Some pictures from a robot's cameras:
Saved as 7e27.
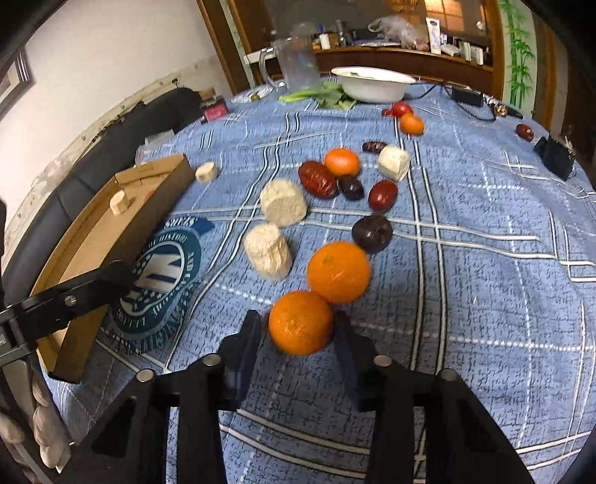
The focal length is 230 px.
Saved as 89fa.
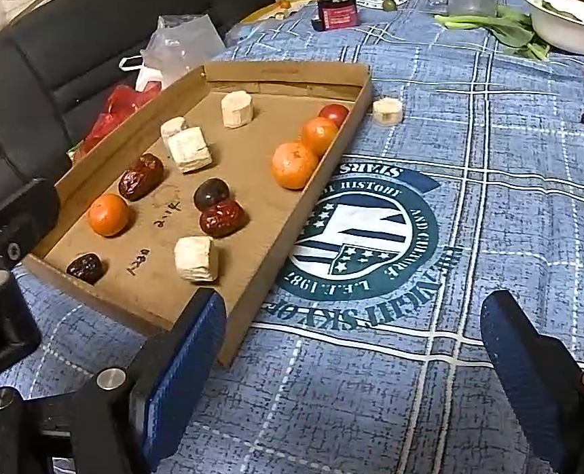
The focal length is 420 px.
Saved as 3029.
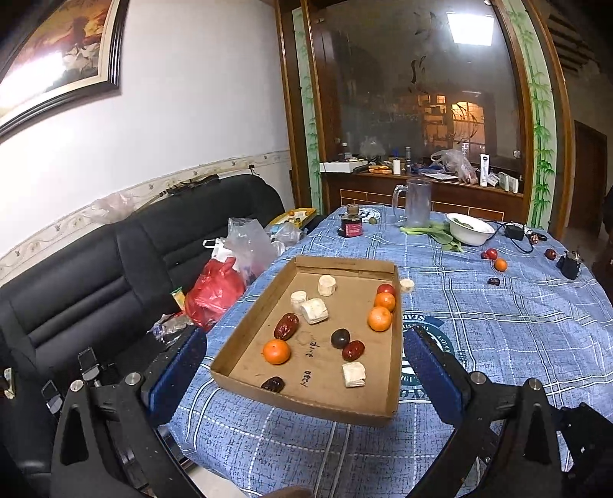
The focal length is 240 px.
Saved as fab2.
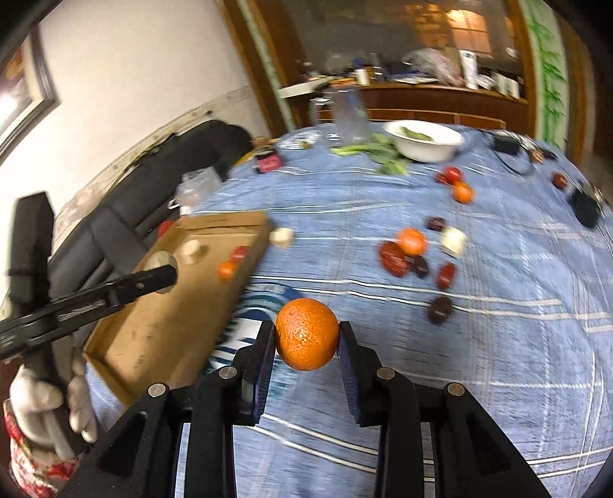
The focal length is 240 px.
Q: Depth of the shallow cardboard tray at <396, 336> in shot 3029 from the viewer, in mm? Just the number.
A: 283
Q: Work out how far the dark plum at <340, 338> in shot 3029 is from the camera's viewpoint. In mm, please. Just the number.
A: 289
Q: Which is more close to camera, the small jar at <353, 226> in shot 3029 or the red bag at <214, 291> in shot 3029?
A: small jar
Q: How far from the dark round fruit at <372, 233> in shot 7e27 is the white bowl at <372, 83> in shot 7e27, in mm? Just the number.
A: 301
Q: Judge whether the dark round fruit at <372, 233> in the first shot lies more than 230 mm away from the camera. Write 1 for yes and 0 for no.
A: 0
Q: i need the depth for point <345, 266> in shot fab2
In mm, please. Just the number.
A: 267
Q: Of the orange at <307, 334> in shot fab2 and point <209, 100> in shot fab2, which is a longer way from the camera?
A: point <209, 100> in shot fab2
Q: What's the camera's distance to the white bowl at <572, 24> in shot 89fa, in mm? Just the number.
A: 370
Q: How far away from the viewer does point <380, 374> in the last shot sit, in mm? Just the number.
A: 72
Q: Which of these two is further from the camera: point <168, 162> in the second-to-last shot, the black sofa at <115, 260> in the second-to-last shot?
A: point <168, 162> in the second-to-last shot
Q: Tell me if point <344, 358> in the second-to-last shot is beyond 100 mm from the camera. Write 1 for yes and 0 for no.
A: 1
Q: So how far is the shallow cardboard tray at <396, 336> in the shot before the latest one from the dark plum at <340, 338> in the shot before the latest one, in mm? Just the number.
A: 76
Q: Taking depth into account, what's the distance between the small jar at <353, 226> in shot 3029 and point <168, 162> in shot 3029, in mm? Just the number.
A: 1125
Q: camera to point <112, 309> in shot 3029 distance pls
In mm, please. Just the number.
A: 727
